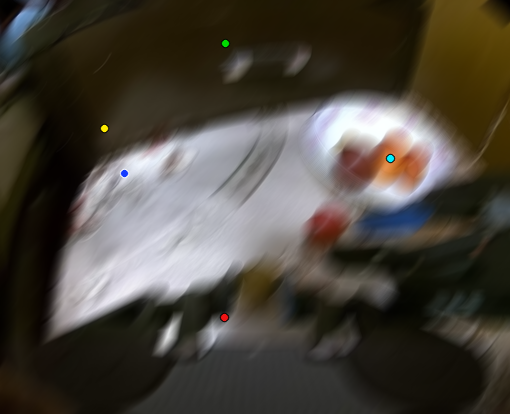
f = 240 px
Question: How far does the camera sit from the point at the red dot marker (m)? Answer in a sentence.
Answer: The range from the camera to the point at the red dot marker is 0.105 m.

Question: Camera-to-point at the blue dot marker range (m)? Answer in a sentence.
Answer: The point at the blue dot marker has a depth from the camera of 0.251 m.

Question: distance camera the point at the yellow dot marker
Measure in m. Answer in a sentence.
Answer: In this image, the depth of the point at the yellow dot marker is roughly 0.236 m.

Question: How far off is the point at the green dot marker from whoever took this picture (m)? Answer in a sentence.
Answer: As far as I can tell, the point at the green dot marker is 0.206 m from the camera.

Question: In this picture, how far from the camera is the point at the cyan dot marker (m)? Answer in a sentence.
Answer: The depth of the point at the cyan dot marker is 0.208 m.

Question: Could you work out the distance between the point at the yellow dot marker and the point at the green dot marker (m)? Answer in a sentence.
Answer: Measured in 3D, the distance from the point at the yellow dot marker to the point at the green dot marker is 0.178 m.

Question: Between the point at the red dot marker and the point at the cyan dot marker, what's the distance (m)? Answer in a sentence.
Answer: The direct distance between the point at the red dot marker and the point at the cyan dot marker works out to 0.214 m.

